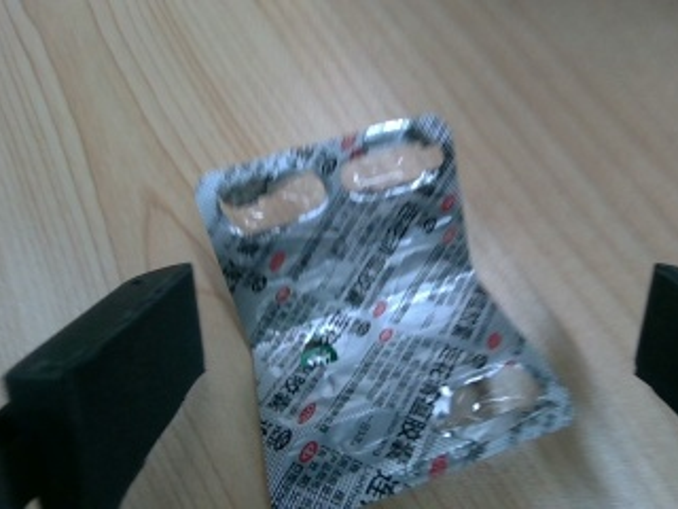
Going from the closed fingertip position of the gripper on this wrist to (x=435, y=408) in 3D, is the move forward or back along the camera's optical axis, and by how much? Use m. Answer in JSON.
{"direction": "back", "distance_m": 0.022}

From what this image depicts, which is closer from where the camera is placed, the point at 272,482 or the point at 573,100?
the point at 272,482

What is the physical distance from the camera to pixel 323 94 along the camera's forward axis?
5.55 inches

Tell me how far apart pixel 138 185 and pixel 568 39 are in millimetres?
142

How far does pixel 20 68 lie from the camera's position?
14.9cm

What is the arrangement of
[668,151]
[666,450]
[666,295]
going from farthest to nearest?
[668,151] → [666,450] → [666,295]

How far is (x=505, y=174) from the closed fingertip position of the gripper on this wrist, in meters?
0.045

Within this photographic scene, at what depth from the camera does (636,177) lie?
0.413 feet

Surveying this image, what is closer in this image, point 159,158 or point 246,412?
point 246,412

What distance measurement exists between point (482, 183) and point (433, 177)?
31 millimetres

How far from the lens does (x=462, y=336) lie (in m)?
0.100

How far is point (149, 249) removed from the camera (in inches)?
4.94

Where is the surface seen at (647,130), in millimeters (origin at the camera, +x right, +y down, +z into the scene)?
(94, -38, 132)

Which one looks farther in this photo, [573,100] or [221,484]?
[573,100]

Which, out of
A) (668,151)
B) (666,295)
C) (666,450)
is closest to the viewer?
(666,295)

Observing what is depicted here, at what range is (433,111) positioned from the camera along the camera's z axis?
0.450 feet

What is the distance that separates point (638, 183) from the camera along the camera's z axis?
0.125 m

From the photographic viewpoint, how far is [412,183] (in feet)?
0.340

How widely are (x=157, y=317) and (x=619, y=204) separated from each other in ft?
0.394

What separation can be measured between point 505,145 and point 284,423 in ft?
0.316

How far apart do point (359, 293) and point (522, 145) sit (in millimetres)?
67

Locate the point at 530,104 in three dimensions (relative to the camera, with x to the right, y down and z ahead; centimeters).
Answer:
(5.9, -4.6, 13.6)

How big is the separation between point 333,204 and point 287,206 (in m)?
0.010

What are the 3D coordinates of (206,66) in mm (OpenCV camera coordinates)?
(-41, -59, 147)

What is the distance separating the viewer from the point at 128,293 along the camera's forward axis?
0.254 ft

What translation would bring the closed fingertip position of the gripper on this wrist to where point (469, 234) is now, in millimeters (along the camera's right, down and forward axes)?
(17, -12, 11)

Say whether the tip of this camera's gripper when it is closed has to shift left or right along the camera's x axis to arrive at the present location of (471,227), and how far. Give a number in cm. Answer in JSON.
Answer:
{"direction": "right", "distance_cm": 1.8}
